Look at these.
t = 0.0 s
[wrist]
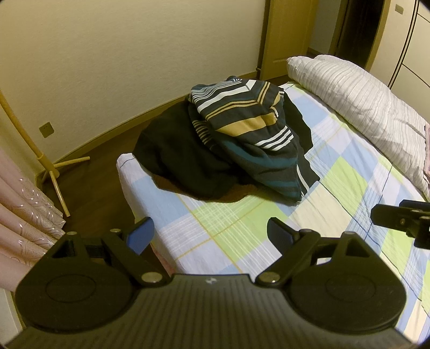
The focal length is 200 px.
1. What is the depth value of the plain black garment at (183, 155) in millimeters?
It's 417 millimeters away.
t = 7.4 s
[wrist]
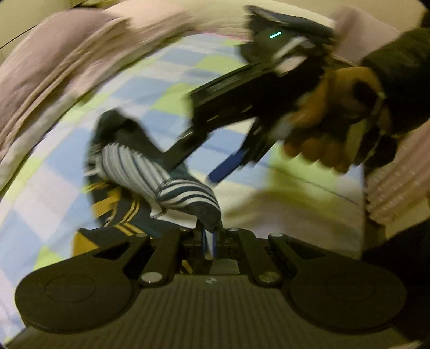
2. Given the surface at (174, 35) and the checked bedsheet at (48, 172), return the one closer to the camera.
That's the checked bedsheet at (48, 172).
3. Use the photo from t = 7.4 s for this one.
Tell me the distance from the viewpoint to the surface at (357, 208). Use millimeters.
The surface at (357, 208) sits about 319 millimeters away.
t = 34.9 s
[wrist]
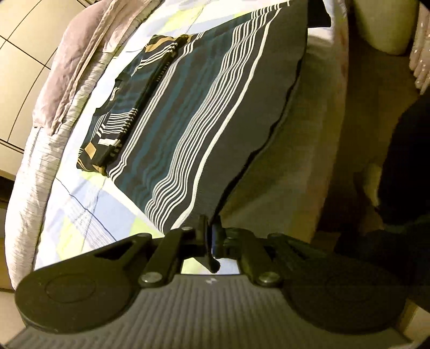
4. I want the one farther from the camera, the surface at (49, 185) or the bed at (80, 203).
The farther one is the surface at (49, 185).
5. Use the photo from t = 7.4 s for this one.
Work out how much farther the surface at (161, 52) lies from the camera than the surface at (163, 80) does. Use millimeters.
by 132 millimeters
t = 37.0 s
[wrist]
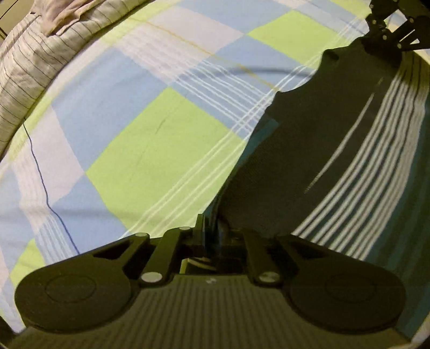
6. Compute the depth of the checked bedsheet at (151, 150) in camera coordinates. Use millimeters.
Its depth is about 191 millimeters.
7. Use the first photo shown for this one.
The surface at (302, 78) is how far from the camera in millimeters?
Somewhere near 611 millimeters.
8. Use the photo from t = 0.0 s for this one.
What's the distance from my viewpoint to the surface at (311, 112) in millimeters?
Its depth is about 595 millimeters.
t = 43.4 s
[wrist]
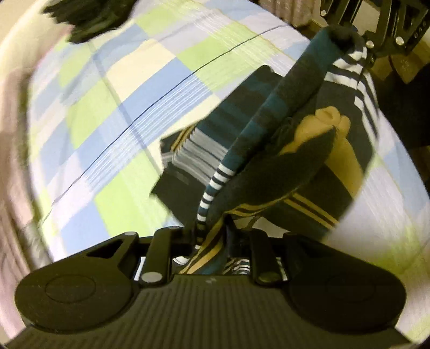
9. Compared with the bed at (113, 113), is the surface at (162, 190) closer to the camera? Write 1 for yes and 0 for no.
1
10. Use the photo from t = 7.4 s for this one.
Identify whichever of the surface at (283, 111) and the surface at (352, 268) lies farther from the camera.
The farther one is the surface at (283, 111).
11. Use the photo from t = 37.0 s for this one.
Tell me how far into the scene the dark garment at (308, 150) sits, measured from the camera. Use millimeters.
168 millimeters, roughly.
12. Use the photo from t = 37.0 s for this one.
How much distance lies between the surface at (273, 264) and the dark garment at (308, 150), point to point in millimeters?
About 130 millimeters.
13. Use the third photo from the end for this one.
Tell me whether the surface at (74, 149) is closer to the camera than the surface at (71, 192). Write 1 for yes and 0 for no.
0
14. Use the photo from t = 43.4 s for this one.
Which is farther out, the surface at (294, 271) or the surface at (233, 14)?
The surface at (233, 14) is the more distant one.
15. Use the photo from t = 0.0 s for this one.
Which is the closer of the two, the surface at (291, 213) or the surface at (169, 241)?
Looks like the surface at (169, 241).
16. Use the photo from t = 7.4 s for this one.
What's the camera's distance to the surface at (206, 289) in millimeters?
Looks like 60 millimeters.
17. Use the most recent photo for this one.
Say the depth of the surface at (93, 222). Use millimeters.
Around 359 millimeters.
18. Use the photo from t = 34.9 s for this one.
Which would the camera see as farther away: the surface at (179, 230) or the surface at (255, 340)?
Probably the surface at (179, 230).
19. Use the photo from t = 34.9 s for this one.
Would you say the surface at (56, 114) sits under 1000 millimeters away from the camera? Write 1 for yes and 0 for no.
1
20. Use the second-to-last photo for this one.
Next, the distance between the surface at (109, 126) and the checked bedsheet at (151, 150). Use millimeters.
Somewhere around 66 millimeters.
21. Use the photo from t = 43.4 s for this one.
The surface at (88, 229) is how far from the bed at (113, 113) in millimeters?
Just about 260 millimeters.
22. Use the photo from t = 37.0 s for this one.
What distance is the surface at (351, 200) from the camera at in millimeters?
157 millimeters or so.
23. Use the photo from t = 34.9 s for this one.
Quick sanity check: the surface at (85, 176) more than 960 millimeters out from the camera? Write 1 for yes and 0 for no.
0
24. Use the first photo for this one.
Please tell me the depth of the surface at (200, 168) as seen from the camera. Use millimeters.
About 418 millimeters from the camera.
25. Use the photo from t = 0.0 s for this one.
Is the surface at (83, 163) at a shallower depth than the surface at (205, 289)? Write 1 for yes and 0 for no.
0
